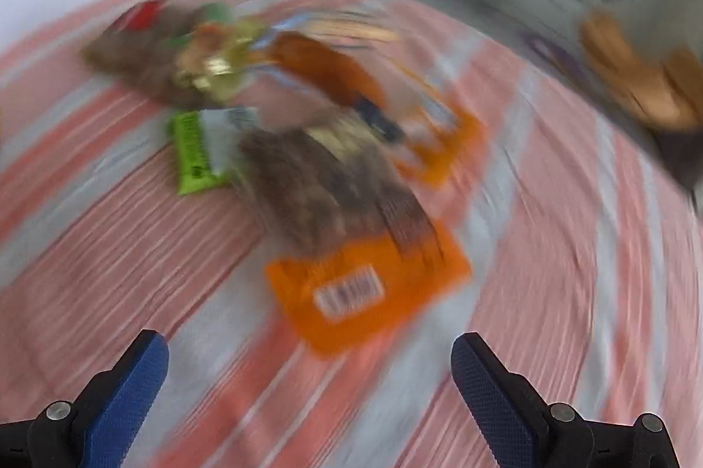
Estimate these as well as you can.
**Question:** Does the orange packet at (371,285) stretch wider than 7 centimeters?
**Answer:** nope

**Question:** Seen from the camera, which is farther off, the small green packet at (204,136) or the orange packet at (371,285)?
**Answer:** It's the small green packet.

